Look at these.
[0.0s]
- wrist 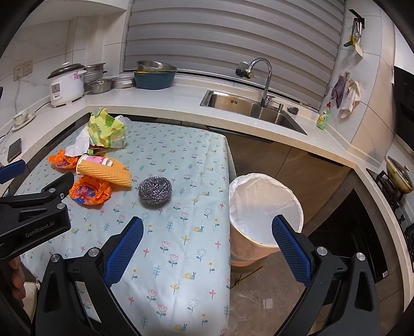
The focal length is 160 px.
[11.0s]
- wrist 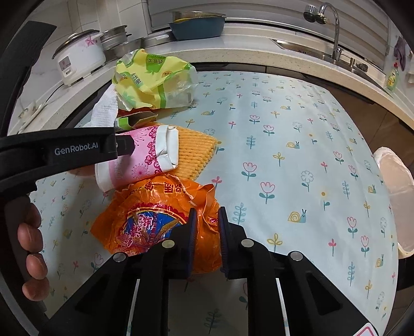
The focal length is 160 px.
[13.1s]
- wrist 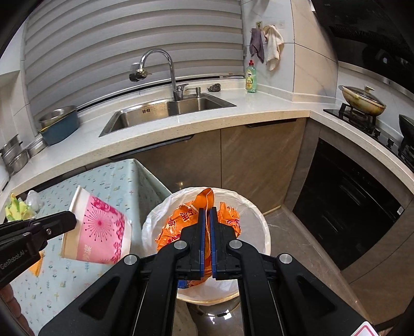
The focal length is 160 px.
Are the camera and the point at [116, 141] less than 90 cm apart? yes
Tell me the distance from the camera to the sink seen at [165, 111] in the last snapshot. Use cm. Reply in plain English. 89.7 cm or so.
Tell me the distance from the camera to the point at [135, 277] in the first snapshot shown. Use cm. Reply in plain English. About 21.0 cm.
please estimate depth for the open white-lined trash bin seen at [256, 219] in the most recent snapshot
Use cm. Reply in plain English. Roughly 30.7 cm from the viewpoint.
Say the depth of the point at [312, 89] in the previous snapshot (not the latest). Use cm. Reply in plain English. Its depth is about 29.8 cm.
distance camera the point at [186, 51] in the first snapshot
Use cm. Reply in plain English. I'd say 90.3 cm.
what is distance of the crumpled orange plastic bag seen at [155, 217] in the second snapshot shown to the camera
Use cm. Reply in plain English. Depth: 12.3 cm.
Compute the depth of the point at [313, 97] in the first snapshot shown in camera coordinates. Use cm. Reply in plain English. Looks like 100.7 cm.
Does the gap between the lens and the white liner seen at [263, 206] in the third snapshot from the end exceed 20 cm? yes
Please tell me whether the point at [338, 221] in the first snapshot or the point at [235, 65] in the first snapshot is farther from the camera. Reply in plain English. Probably the point at [235, 65] in the first snapshot.
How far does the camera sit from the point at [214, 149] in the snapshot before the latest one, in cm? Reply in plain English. That's 19.0 cm.
